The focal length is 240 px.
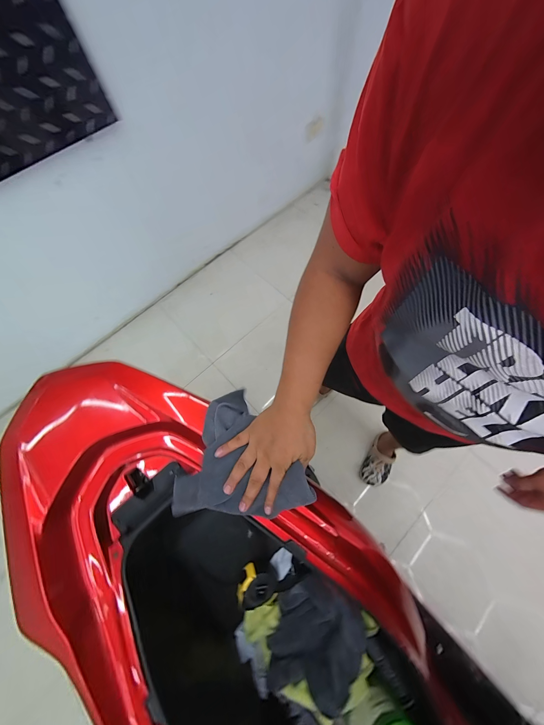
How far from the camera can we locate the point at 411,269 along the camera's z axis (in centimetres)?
19.3

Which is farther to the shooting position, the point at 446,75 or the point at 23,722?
the point at 23,722

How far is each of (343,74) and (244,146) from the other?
2.056ft

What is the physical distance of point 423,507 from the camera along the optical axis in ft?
3.389

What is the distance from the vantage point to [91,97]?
28.63 inches

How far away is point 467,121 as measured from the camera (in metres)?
0.128

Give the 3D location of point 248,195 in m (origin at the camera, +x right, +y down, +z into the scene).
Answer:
(-0.142, -1.012, 1.483)

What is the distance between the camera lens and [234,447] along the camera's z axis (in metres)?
0.373

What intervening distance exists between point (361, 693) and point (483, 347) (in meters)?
0.729

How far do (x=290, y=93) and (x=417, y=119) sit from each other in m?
1.563

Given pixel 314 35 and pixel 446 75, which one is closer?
pixel 446 75

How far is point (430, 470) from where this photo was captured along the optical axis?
41.11 inches

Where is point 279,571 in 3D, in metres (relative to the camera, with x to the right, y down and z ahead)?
(0.017, 0.458, 0.534)

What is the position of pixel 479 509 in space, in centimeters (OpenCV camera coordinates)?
(87.8, 62.1, 103.4)

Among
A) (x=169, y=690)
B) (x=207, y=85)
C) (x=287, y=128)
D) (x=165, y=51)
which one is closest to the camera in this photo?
(x=169, y=690)

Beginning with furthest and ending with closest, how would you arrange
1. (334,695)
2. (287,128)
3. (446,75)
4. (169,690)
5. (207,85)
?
(287,128) > (207,85) > (169,690) > (334,695) > (446,75)

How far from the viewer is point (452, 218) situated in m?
0.152

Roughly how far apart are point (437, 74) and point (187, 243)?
161.1cm

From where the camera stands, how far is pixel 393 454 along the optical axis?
1064 mm

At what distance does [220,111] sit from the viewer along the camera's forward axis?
960 mm

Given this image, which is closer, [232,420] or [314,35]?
[232,420]

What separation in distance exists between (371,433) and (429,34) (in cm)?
122.4

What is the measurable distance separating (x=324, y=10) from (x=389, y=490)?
198.3 cm
